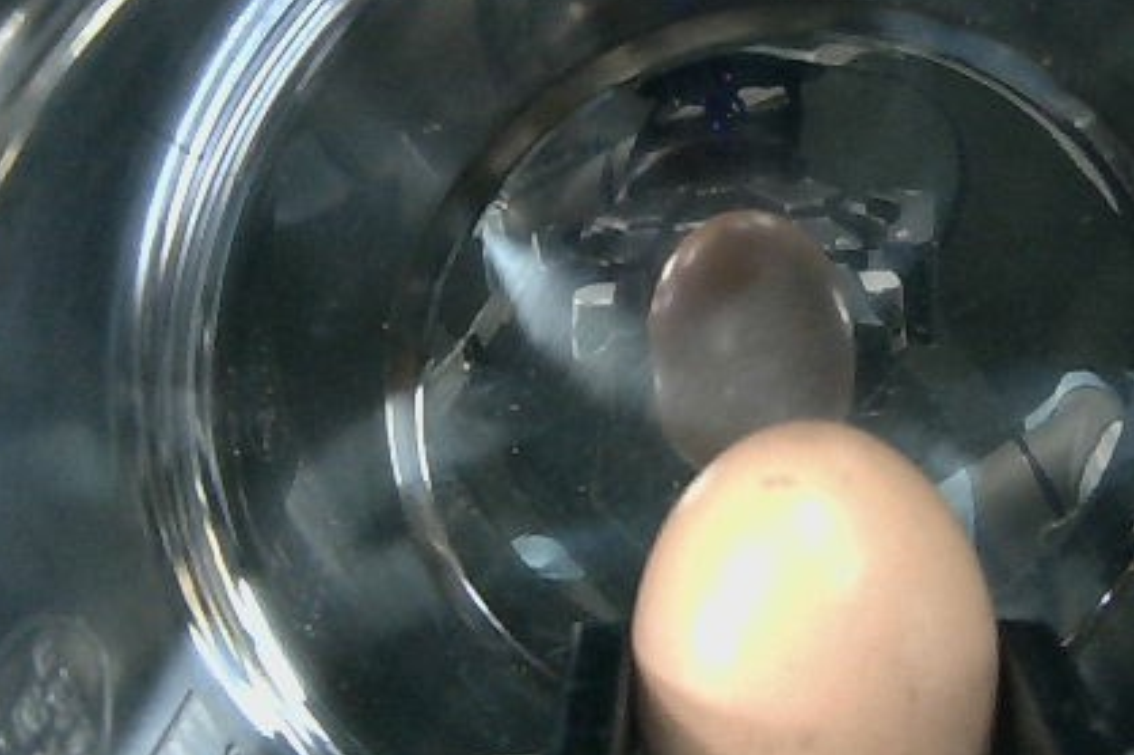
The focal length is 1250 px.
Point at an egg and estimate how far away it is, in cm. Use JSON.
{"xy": [809, 609], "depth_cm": 13.2}
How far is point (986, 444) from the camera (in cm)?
21.8
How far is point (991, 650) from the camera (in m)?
0.14
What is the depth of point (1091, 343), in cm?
21.5
